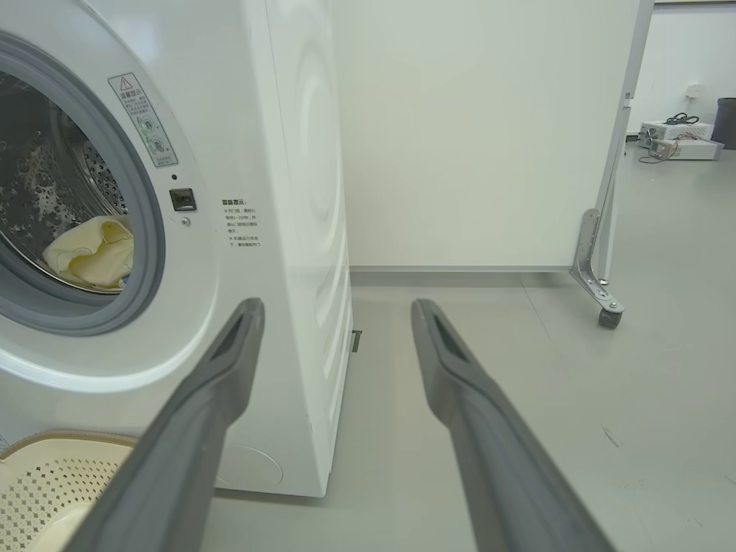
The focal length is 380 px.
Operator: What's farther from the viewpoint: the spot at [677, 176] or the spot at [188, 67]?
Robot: The spot at [677, 176].
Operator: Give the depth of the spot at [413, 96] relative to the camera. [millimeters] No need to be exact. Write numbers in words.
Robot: Nine hundred twenty millimetres.
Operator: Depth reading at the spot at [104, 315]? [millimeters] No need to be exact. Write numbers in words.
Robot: Four hundred fifteen millimetres.
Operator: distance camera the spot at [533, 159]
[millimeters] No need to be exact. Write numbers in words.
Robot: Nine hundred seventy-three millimetres.
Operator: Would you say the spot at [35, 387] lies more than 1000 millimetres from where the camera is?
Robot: No.
